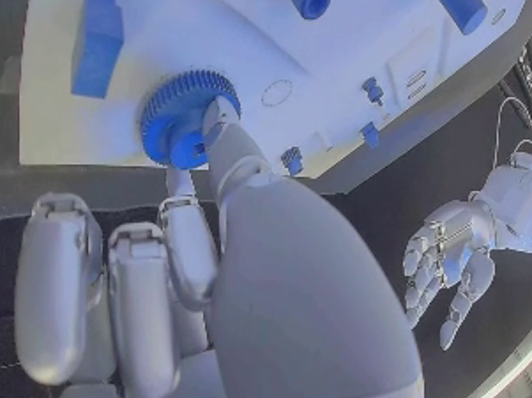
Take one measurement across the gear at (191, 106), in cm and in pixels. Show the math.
Real size ≈ 5.5 cm
Edges: (156, 162), (214, 71)
Apparent size = √((214 − 156)² + (162 − 71)²) = 108 px
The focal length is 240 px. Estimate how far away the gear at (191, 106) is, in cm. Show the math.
Depth = focal length × real size / apparent size = 240 × 5.5 / 108 = 12.2 cm
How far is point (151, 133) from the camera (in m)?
0.119
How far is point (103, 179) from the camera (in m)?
0.160
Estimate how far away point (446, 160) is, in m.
0.627
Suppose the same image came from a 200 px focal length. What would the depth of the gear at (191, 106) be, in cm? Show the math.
Depth = focal length × real size / apparent size = 200 × 5.5 / 108 = 10.2 cm
